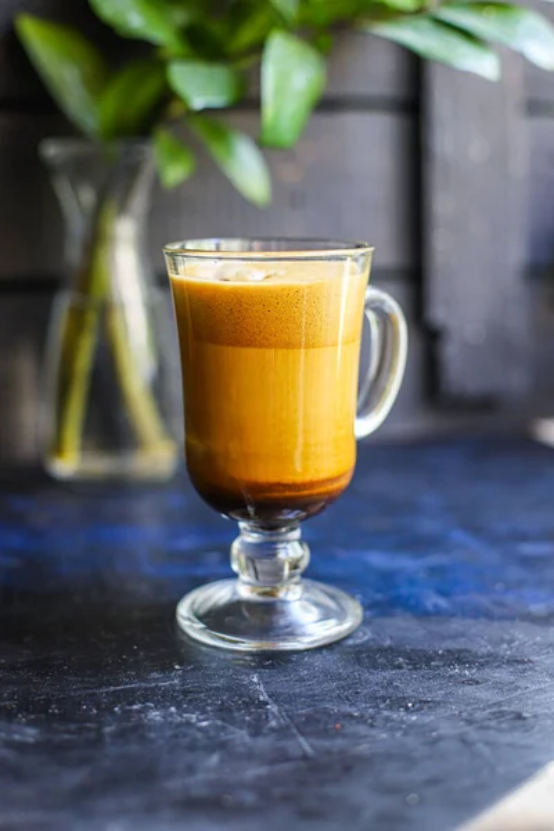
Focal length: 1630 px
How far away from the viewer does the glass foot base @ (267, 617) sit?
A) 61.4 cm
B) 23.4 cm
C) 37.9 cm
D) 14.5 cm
A
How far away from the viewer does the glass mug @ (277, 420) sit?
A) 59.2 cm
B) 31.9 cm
A
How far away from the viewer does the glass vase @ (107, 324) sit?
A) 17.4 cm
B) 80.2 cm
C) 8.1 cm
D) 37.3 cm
B
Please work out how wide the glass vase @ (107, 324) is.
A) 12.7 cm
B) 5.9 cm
B
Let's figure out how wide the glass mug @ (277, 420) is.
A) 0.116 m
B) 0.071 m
B
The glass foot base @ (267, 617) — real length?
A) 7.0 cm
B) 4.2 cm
A
